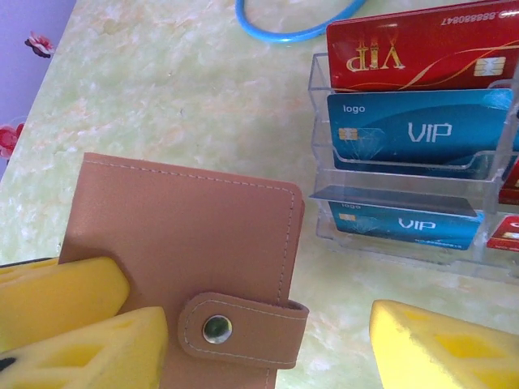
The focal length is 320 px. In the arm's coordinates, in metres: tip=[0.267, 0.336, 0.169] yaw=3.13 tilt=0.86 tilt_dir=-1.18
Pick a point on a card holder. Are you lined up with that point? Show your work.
Card holder: at (178, 235)
Spot straight below the gripper: (289, 316)
Gap right in the image ≈ -0.028 m
Gap up in the image ≈ 0.027 m
Image right, in the arm's axes = (cos(yaw), sin(yaw)) = (cos(3.13), sin(3.13)) = (-1.000, 0.012)
Image up, in the arm's axes = (-sin(yaw), cos(yaw)) = (-0.012, -1.000)
Move = gap right · image right + gap up · image up = -0.028 · (-1.000, 0.012) + 0.027 · (-0.012, -1.000) = (0.028, -0.027) m
New position = tip + move = (0.267, 0.336) + (0.028, -0.027) = (0.295, 0.309) m
Length of the move = √(0.028² + (-0.027)²) = 0.039 m
Lined up (within 0.02 m)? 0.039 ≥ 0.02, so no
